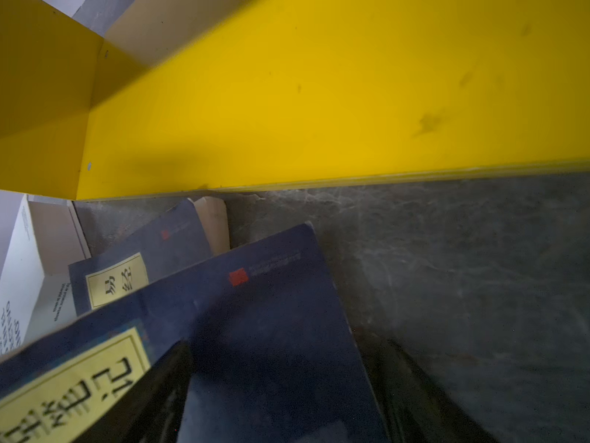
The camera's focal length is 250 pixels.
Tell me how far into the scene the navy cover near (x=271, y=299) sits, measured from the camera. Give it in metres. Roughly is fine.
0.09 metres

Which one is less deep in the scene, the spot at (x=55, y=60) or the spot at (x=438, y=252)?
the spot at (x=438, y=252)

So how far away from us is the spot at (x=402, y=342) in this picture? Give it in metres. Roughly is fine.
0.10 metres

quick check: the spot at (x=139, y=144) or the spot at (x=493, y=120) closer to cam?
the spot at (x=493, y=120)

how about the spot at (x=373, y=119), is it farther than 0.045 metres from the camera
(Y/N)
Y

